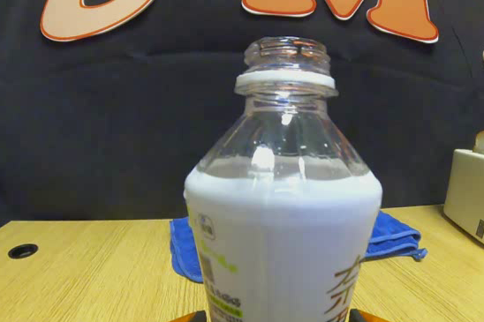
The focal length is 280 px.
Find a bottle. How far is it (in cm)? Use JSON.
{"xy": [280, 187], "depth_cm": 6.5}
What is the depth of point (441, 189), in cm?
57.1
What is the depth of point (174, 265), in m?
0.32
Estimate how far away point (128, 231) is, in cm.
41.8
